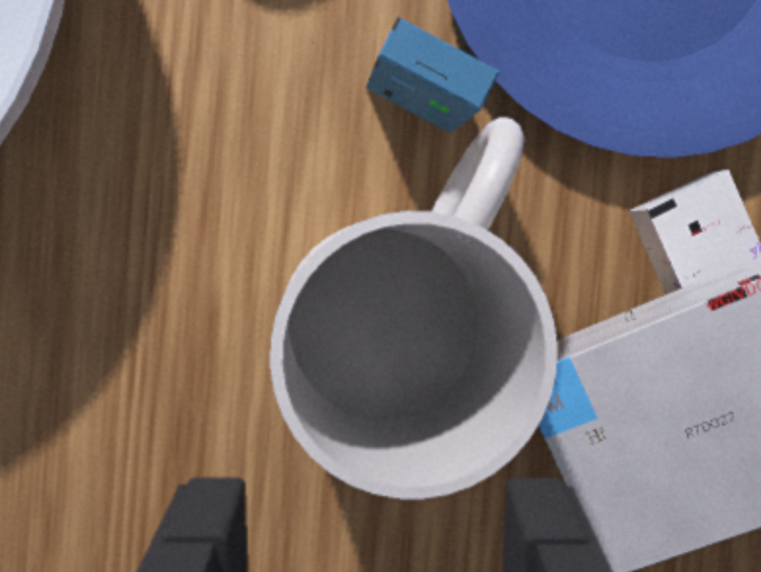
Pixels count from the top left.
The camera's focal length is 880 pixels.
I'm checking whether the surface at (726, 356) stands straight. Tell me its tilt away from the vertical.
Approximately 73°.
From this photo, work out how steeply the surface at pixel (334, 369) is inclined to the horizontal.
Approximately 0°.
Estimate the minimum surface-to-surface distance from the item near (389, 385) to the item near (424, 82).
Approximately 0.5 centimeters.
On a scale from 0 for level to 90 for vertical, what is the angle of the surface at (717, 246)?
Approximately 0°.
